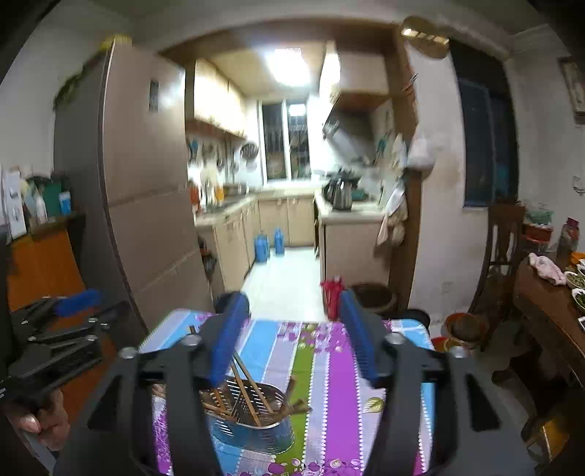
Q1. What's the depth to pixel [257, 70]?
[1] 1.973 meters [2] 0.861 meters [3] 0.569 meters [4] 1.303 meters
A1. 1

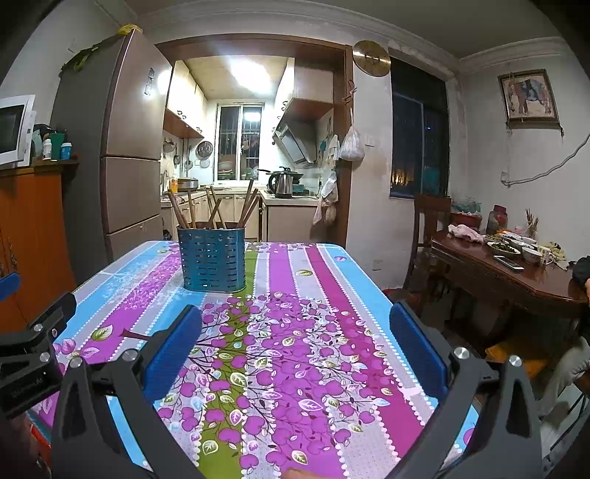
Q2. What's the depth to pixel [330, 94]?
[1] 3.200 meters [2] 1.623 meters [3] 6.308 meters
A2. 2

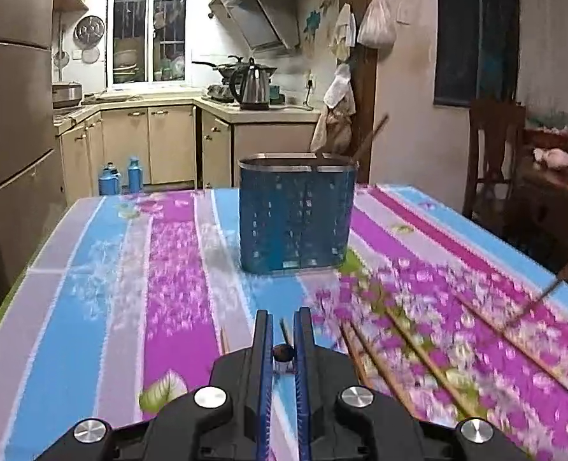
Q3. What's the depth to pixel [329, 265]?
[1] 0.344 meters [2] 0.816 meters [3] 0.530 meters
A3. 3

